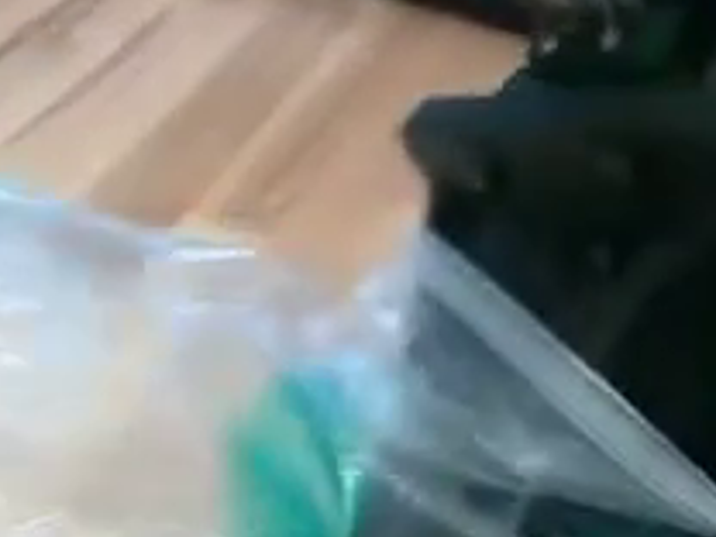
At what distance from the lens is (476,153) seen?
0.431ft

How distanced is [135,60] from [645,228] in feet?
1.75

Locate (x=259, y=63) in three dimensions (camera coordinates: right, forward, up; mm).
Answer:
(-47, 640, 108)

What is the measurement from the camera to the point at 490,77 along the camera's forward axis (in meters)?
0.65

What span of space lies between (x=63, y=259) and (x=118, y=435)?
0.10 m

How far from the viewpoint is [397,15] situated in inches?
27.23

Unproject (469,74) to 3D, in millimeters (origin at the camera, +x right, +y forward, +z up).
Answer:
(65, 649, 110)

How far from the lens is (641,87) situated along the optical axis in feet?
0.43

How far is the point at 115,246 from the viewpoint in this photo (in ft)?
1.70

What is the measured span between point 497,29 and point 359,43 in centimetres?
8.5

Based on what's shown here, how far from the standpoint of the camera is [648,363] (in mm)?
132

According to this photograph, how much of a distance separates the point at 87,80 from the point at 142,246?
0.13 meters

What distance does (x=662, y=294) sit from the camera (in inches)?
5.14

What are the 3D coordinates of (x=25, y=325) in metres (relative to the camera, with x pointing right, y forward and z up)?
(-0.124, 0.479, -0.024)

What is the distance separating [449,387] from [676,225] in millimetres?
35

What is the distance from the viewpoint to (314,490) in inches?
5.66

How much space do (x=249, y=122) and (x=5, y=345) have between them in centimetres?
18.3

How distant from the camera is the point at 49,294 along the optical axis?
49.3 centimetres
